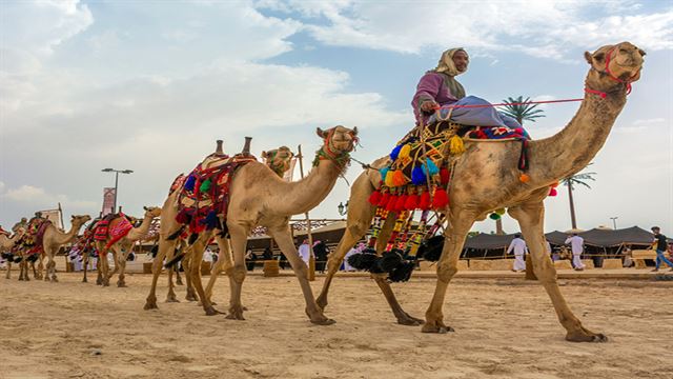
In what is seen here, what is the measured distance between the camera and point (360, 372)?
13.1 feet

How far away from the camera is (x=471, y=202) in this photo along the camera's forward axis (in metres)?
6.01

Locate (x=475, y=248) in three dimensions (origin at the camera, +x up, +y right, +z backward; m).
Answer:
(-3.70, 8.67, -33.97)

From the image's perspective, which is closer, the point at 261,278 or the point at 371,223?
the point at 371,223

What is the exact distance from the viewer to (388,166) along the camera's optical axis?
23.2ft

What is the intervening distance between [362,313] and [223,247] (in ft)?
8.57

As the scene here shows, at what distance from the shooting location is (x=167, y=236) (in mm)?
9633

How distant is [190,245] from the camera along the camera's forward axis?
29.5 ft

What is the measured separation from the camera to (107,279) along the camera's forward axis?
55.9 ft

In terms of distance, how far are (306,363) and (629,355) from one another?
2722 mm

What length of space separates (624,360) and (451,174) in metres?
2.65

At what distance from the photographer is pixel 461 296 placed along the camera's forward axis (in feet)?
38.2

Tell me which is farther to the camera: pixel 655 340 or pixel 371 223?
pixel 371 223

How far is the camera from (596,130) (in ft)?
17.3

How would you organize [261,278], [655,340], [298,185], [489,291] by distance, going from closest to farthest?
1. [655,340]
2. [298,185]
3. [489,291]
4. [261,278]

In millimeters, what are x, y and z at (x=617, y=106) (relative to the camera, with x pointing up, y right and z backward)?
(787, 2681, -5203)

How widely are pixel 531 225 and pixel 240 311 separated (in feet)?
13.0

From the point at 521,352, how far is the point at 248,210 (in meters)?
4.18

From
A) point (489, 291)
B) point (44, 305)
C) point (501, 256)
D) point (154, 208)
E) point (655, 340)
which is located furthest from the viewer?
point (501, 256)

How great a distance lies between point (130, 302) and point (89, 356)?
6.46 metres

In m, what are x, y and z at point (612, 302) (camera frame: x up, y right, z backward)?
(-2.04, 4.98, -9.85)

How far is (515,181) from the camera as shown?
575 cm

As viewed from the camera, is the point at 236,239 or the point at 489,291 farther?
the point at 489,291
